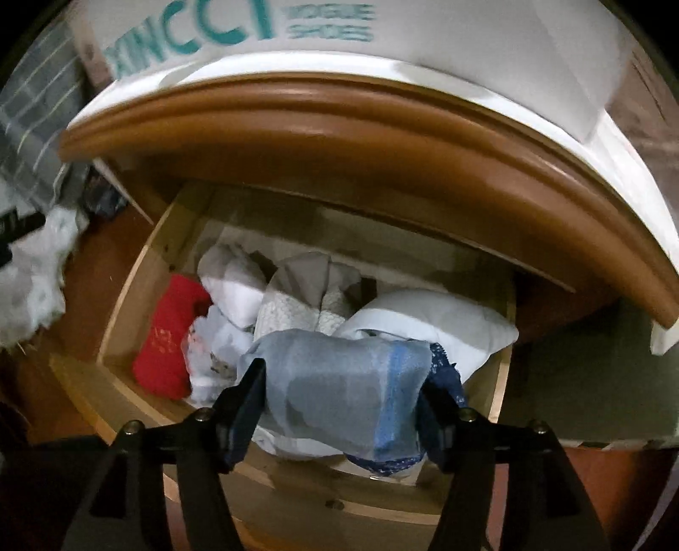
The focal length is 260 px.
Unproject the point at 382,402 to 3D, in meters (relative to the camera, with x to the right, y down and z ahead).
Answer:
(0.019, 0.044, 0.097)

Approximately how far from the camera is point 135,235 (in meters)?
0.647

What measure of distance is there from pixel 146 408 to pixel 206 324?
10.2 cm

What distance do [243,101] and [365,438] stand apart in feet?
0.436

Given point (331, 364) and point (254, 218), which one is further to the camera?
point (254, 218)

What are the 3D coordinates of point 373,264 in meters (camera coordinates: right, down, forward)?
(0.041, -0.030, 0.279)

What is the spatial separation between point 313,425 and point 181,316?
0.190m

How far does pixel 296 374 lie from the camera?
0.106 m

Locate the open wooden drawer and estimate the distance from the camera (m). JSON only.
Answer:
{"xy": [123, 305], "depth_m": 0.204}

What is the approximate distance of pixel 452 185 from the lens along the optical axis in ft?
0.203

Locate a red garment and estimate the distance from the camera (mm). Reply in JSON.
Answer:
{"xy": [169, 334], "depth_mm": 216}

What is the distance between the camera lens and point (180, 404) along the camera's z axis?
8.47 inches

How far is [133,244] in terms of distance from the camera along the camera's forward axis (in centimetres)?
63.3

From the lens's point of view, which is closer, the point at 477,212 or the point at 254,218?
the point at 477,212

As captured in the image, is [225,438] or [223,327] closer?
[225,438]

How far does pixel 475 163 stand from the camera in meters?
0.056

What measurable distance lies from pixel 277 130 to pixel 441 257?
0.837 feet

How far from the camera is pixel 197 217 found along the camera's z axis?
288mm

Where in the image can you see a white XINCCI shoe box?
[382,30]

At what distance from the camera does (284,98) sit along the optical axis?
6.0 cm
